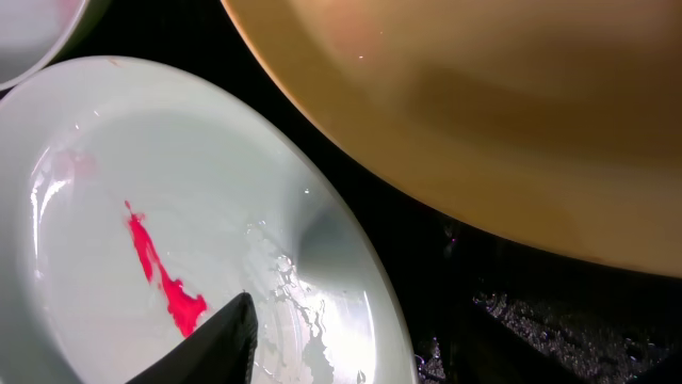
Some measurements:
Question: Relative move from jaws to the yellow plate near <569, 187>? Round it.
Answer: right by 2 inches / up by 2 inches / back by 0 inches

